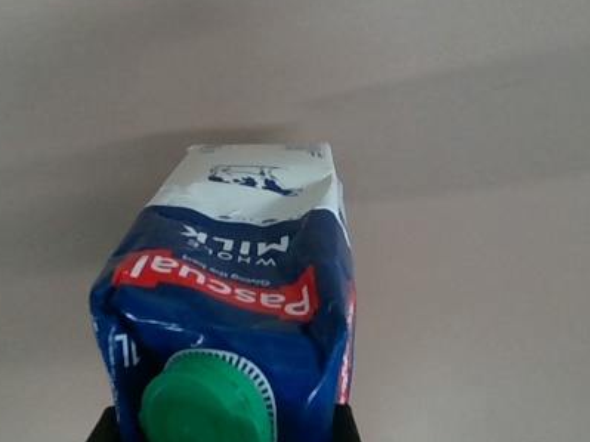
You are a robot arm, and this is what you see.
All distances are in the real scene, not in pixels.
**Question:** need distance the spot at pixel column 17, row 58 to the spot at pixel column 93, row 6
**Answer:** 6.3 cm

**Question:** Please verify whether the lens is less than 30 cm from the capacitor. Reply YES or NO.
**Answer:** capacitor not visible

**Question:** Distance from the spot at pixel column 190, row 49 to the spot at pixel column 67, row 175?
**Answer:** 12.6 cm

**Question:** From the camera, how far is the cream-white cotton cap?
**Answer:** not in this picture

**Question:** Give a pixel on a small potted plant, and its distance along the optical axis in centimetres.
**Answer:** not found

